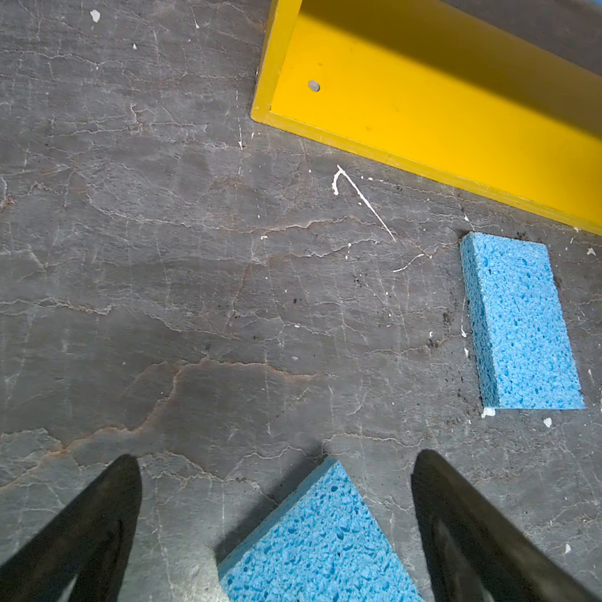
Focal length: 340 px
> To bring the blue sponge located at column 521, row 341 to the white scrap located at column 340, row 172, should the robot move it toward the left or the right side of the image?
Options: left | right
left
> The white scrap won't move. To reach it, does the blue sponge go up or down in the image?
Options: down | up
up
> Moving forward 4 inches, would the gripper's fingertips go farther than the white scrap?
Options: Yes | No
No
